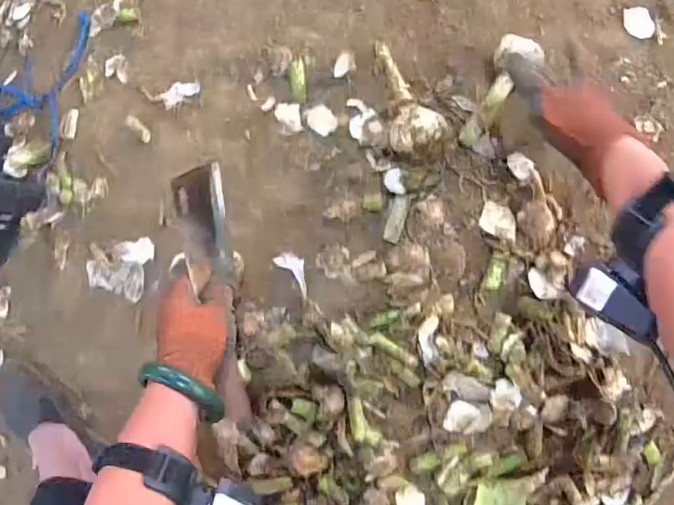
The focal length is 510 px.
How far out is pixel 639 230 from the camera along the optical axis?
27.8cm

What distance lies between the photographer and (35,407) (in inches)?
21.63

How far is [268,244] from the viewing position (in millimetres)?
487

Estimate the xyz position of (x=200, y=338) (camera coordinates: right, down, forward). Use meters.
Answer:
(-0.106, 0.065, 0.380)

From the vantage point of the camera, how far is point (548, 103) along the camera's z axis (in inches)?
13.49

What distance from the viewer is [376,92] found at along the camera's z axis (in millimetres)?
481

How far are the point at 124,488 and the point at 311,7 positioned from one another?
1.551ft

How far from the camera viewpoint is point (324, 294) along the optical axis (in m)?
0.474

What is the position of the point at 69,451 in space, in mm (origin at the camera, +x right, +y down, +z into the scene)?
(-301, 214, 480)

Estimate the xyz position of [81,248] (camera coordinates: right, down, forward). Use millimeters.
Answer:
(-298, -8, 541)

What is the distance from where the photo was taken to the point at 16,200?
0.517m

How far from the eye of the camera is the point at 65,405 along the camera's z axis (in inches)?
21.44

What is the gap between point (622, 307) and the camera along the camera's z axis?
0.954 ft

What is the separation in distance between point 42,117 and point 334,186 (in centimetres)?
39.0
